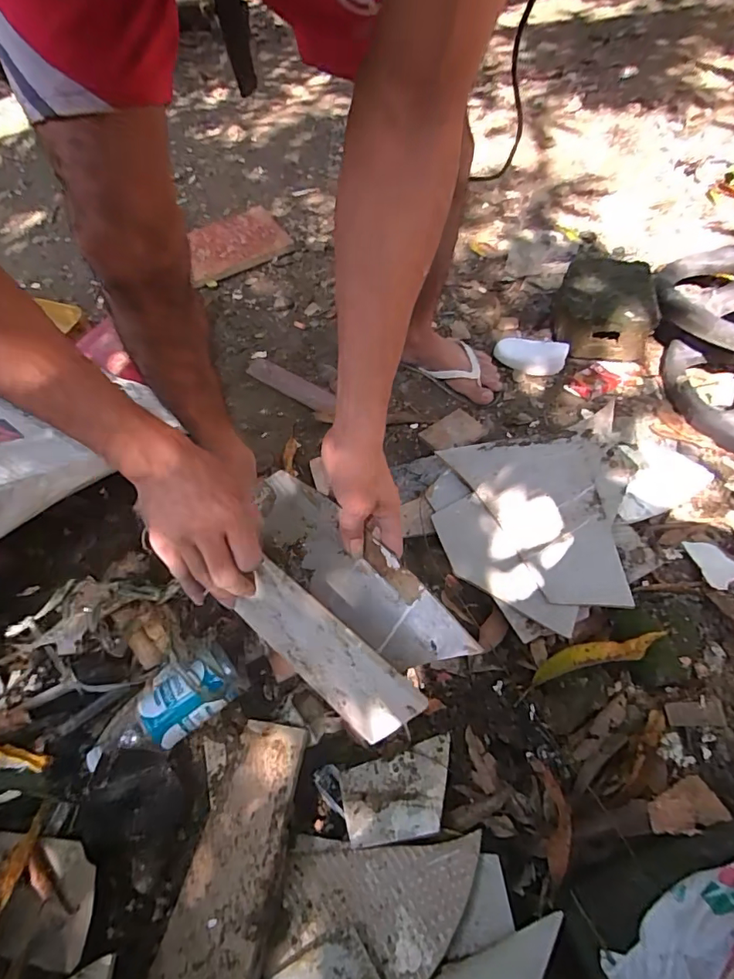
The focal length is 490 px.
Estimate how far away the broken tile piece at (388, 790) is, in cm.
60.4
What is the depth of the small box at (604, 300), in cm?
101.6
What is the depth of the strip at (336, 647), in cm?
47.2
